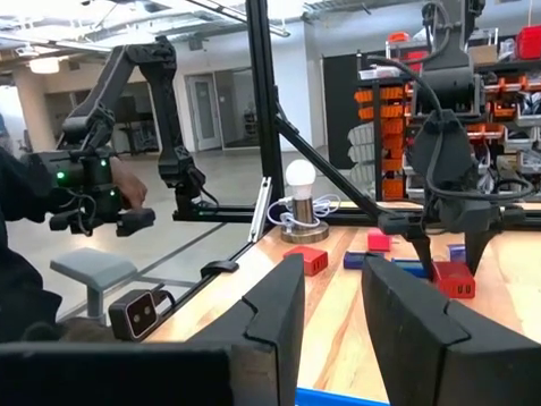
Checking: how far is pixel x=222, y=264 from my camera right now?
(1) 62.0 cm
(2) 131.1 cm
(1)
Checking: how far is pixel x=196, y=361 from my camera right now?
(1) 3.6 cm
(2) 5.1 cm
(1)
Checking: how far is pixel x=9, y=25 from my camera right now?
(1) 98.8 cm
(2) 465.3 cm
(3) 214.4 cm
(2)
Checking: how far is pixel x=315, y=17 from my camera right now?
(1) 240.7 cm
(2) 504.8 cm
(2)
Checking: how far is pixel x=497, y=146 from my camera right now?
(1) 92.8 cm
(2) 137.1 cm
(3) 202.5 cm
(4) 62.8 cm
(3)
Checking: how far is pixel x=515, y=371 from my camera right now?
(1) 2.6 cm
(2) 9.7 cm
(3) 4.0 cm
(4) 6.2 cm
(3)
